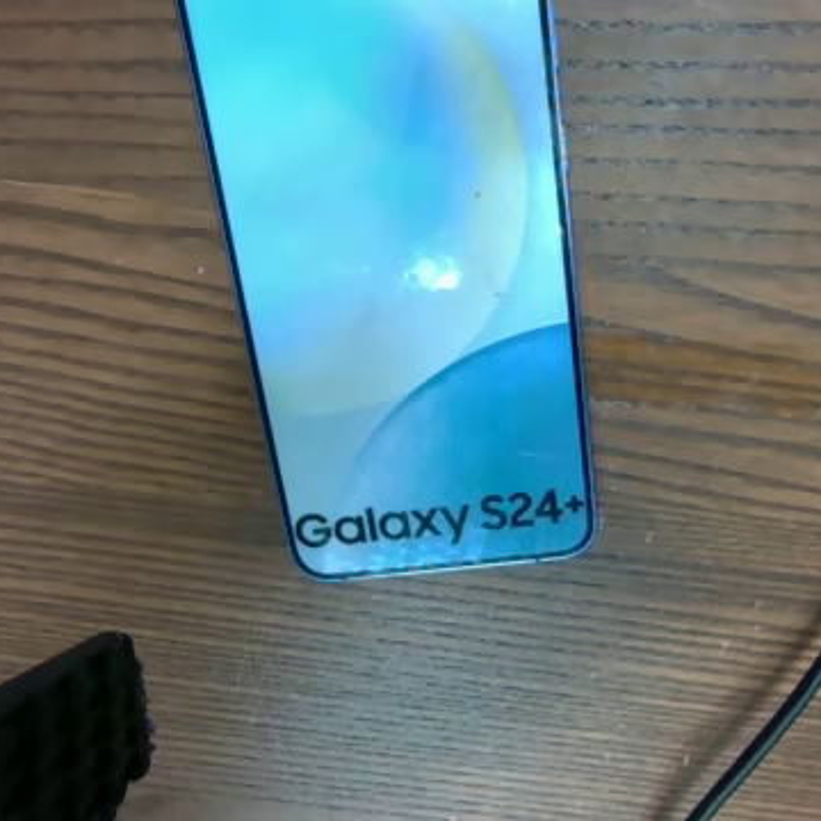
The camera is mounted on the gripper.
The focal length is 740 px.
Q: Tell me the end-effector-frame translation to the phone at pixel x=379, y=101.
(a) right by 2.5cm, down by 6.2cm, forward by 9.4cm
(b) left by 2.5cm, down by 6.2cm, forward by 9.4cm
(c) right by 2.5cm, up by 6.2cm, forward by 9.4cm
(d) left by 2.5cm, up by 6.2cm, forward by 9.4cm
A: d
